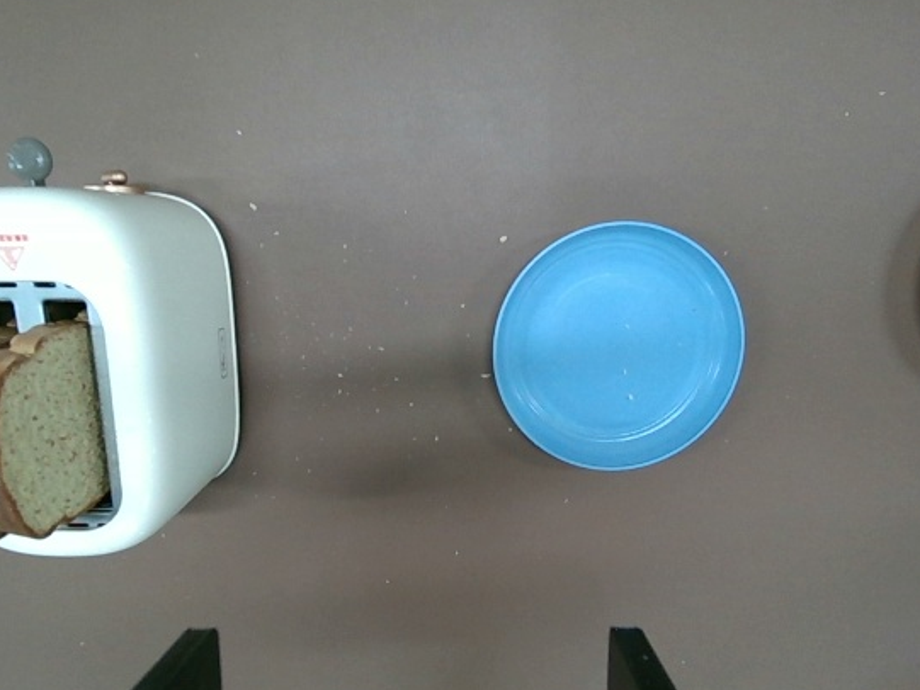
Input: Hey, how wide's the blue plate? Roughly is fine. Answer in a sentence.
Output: The blue plate measures 199 mm across.
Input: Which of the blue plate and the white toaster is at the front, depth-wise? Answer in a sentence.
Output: Comparing the blue plate with the white toaster, the nearer to the camera is the white toaster.
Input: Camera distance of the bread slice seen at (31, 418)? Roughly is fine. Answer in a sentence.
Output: The image puts the bread slice seen at (31, 418) at a depth of 338 mm.
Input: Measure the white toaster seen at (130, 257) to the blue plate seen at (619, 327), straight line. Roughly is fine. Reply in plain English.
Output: Straight-line distance, the white toaster seen at (130, 257) to the blue plate seen at (619, 327): 355 mm.
